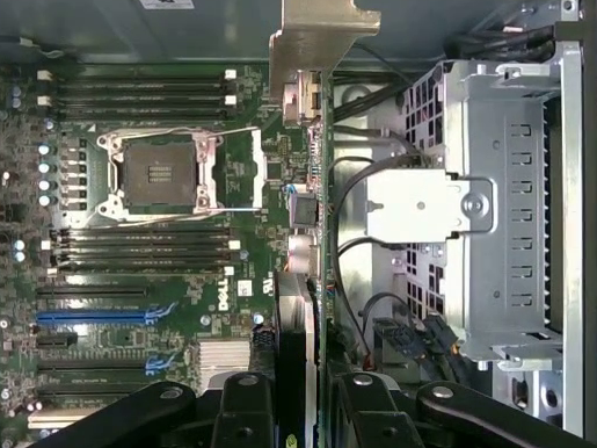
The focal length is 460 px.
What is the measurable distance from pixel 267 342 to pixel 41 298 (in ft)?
0.973

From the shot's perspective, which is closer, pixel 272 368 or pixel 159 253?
pixel 272 368

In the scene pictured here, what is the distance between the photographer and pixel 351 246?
391 mm

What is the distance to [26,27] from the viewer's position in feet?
0.938

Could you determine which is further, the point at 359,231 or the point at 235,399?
the point at 359,231

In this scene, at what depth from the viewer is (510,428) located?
3.51 inches

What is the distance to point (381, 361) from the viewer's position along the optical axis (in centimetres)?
31.9

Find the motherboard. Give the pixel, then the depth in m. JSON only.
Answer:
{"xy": [176, 272], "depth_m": 0.364}

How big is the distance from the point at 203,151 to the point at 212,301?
0.123 meters

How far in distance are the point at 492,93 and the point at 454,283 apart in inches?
4.94

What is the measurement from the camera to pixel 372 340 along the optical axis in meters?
0.376

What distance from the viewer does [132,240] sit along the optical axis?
367mm

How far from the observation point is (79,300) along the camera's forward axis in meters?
0.366

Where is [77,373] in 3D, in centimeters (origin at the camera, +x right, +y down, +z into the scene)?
(-18.3, 12.3, 37.0)

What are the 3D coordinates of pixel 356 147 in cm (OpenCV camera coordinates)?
(5.0, -6.6, 39.4)

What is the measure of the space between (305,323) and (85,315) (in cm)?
29.3

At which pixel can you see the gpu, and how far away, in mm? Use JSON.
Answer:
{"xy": [303, 332], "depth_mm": 133}

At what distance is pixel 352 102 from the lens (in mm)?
391

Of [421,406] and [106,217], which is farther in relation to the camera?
[106,217]
